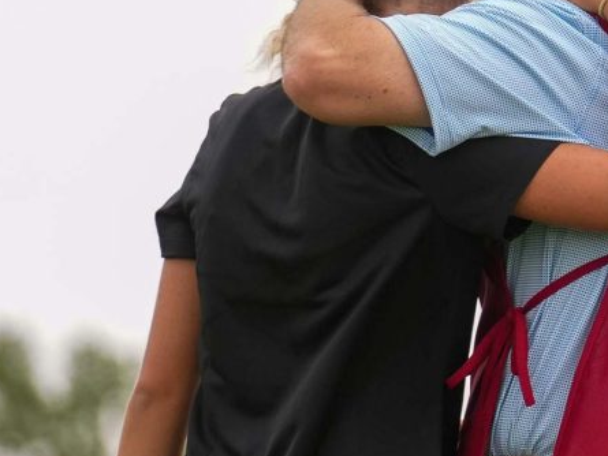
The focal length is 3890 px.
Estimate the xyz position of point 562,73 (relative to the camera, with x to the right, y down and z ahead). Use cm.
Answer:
(50, -30, 753)

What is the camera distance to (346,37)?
737cm

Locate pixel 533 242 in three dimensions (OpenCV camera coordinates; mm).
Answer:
(454, 28, 7704)

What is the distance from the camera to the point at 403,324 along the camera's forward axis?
7512 mm

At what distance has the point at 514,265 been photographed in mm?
7772

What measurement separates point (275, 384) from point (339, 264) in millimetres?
309

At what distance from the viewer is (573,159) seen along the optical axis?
7333mm

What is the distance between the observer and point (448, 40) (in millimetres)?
7402

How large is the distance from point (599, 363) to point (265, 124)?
94cm

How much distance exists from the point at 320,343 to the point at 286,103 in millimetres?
570

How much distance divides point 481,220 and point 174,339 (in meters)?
1.04

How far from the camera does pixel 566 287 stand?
7609mm

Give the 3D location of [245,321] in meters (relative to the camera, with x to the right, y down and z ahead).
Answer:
(-0.12, 0.19, 7.80)

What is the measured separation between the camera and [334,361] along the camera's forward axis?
7.44 metres

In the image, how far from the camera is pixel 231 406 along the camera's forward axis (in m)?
7.86

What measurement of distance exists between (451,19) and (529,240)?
0.51m

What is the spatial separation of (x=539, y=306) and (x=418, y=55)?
2.02 feet

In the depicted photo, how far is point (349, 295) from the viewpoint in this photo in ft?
24.7
